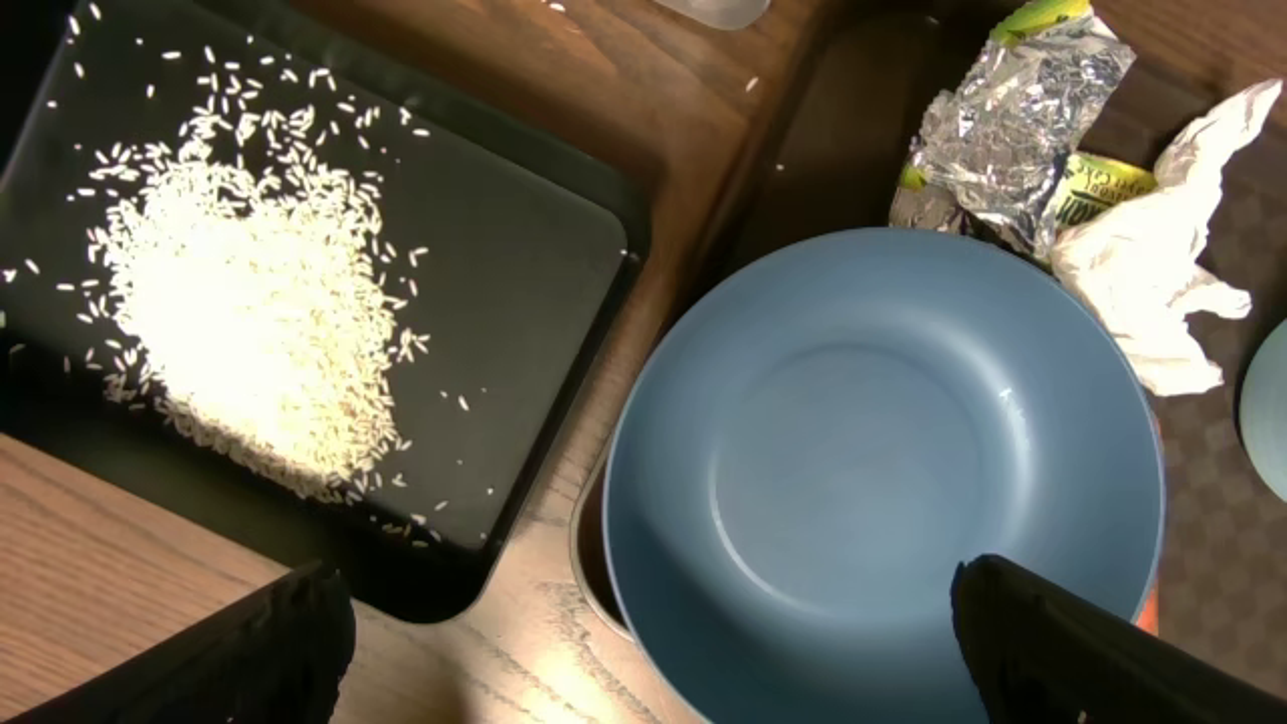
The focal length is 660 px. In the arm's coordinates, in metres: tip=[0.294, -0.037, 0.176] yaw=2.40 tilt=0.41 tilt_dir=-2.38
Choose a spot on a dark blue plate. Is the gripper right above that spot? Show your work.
Dark blue plate: at (887, 423)
Going straight down, the gripper lands at: (634, 439)
Gap right in the picture ≈ 0.108 m
Gap up in the picture ≈ 0.002 m
Picture right, in the arm's axes = (cos(yaw), sin(yaw)) = (cos(2.40), sin(2.40)) = (-0.737, 0.675)
Picture up, in the arm's axes = (-sin(yaw), cos(yaw)) = (-0.675, -0.737)
Move = gap right * picture right + gap up * picture up = 0.108 * (-0.737, 0.675) + 0.002 * (-0.675, -0.737) = (-0.081, 0.071) m
Target = tip + move = (0.294, -0.037) + (-0.081, 0.071) = (0.213, 0.034) m
Length of the move = sqrt((-0.081)^2 + 0.071^2) = 0.108 m
Lined up (within 0.02 m)? 0.108 >= 0.02, so no
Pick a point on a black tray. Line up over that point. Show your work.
Black tray: at (525, 214)
Going straight down, the gripper lands at: (634, 439)
Gap right in the picture ≈ -0.046 m
Gap up in the picture ≈ 0.087 m
Picture right, in the arm's axes = (cos(yaw), sin(yaw)) = (cos(2.40), sin(2.40)) = (-0.737, 0.675)
Picture up, in the arm's axes = (-sin(yaw), cos(yaw)) = (-0.675, -0.737)
Move = gap right * picture right + gap up * picture up = -0.046 * (-0.737, 0.675) + 0.087 * (-0.675, -0.737) = (-0.025, -0.095) m
Target = tip + move = (0.294, -0.037) + (-0.025, -0.095) = (0.269, -0.132) m
Length of the move = sqrt((-0.025)^2 + (-0.095)^2) = 0.098 m
Lined up already (within 0.02 m)? 0.098 >= 0.02, so no
